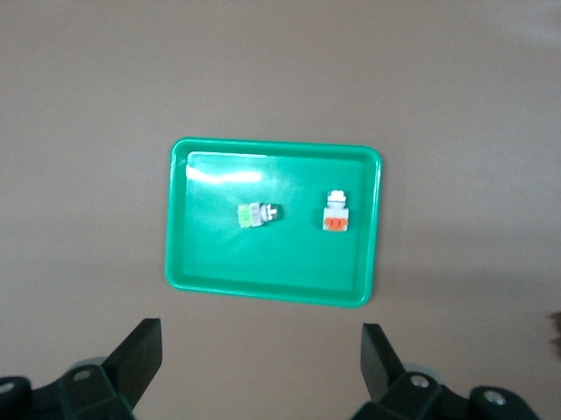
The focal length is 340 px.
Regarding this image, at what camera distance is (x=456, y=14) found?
0.52 metres

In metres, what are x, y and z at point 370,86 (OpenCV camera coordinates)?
(0.138, -0.203, 0.538)

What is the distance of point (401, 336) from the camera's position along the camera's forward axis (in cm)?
55.3

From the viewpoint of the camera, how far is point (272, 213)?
0.54 m

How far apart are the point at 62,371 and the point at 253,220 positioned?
1.523 feet

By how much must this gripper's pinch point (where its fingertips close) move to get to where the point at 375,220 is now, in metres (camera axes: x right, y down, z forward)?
(0.152, -0.053, 0.356)

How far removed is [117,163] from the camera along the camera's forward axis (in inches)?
23.18

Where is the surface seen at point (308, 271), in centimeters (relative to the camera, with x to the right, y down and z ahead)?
(4.1, 9.6, 56.2)

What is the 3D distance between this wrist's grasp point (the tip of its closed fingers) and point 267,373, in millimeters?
467

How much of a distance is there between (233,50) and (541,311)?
64.6cm

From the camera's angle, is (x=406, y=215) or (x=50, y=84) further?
(x=50, y=84)

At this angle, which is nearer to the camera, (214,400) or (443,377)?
(443,377)

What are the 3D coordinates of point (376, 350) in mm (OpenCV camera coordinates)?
(35, 51, 126)

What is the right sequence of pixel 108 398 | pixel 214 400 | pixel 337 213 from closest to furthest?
pixel 108 398
pixel 337 213
pixel 214 400

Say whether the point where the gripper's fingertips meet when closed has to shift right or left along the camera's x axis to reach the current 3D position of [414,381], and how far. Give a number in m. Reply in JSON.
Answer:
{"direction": "right", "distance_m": 0.051}

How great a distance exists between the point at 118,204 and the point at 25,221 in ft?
0.60

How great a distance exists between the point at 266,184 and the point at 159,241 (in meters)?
0.21

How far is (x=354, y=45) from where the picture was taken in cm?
53.7

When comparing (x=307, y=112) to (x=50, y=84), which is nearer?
(x=307, y=112)

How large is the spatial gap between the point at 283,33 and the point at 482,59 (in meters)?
0.31

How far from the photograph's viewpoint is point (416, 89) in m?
0.53

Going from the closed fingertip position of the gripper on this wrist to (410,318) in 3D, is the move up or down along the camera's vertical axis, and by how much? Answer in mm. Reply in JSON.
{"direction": "down", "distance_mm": 108}

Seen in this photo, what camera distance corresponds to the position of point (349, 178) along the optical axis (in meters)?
0.55

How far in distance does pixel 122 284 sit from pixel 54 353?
7.51 inches

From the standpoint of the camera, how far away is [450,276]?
0.54 m

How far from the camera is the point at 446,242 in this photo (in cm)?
53.7

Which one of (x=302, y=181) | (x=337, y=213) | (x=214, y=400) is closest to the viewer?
(x=337, y=213)
